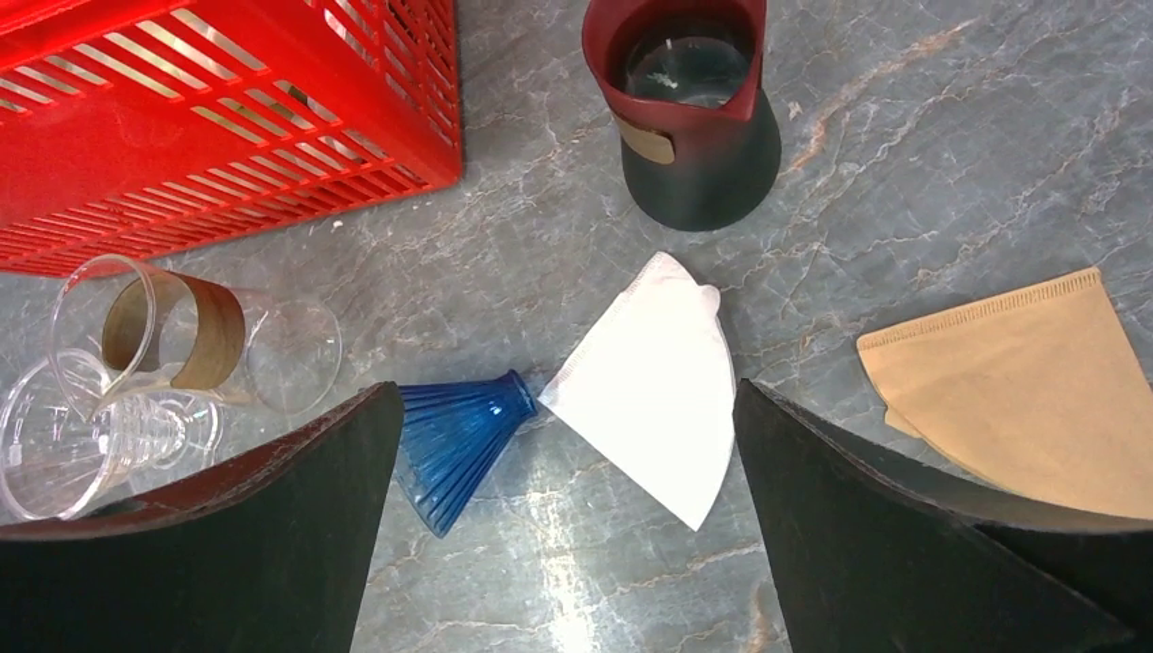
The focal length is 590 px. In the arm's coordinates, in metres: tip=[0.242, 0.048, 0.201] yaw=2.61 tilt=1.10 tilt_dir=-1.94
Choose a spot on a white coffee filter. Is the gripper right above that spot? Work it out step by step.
White coffee filter: at (653, 388)
Going straight down, the gripper lands at: (674, 420)
Error right in the image ≈ -0.011 m
Error up in the image ≈ 0.019 m
Image right, in the arm's axes = (cos(yaw), sin(yaw)) = (cos(2.61), sin(2.61)) = (-0.862, 0.507)
Image up, in the arm's axes = (-sin(yaw), cos(yaw)) = (-0.507, -0.862)
Move = error right × image right + error up × image up = -0.011 × (-0.862, 0.507) + 0.019 × (-0.507, -0.862) = (0.000, -0.022) m
New position = tip + move = (0.242, 0.048) + (0.000, -0.022) = (0.242, 0.026) m
Length of the move = √(0.000² + (-0.022)²) = 0.022 m
Lined up (within 0.02 m)? 0.022 ≥ 0.02, so no
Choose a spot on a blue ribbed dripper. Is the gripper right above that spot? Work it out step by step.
Blue ribbed dripper: at (456, 438)
Going straight down, the gripper lands at: (674, 420)
Error right in the image ≈ -0.110 m
Error up in the image ≈ -0.008 m
Image right, in the arm's axes = (cos(yaw), sin(yaw)) = (cos(2.61), sin(2.61)) = (-0.862, 0.507)
Image up, in the arm's axes = (-sin(yaw), cos(yaw)) = (-0.507, -0.862)
Move = error right × image right + error up × image up = -0.110 × (-0.862, 0.507) + (-0.008) × (-0.507, -0.862) = (0.099, -0.049) m
New position = tip + move = (0.242, 0.048) + (0.099, -0.049) = (0.341, -0.001) m
Length of the move = √(0.099² + (-0.049)²) = 0.110 m
Lined up (within 0.02 m)? 0.110 ≥ 0.02, so no
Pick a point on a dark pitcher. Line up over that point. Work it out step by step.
Dark pitcher: at (694, 116)
Going straight down, the gripper lands at: (674, 420)
Error right in the image ≈ 0.030 m
Error up in the image ≈ 0.112 m
Image right, in the arm's axes = (cos(yaw), sin(yaw)) = (cos(2.61), sin(2.61)) = (-0.862, 0.507)
Image up, in the arm's axes = (-sin(yaw), cos(yaw)) = (-0.507, -0.862)
Move = error right × image right + error up × image up = 0.030 × (-0.862, 0.507) + 0.112 × (-0.507, -0.862) = (-0.083, -0.081) m
New position = tip + move = (0.242, 0.048) + (-0.083, -0.081) = (0.159, -0.033) m
Length of the move = √((-0.083)² + (-0.081)²) = 0.116 m
Already lined up (within 0.02 m)? 0.116 ≥ 0.02, so no
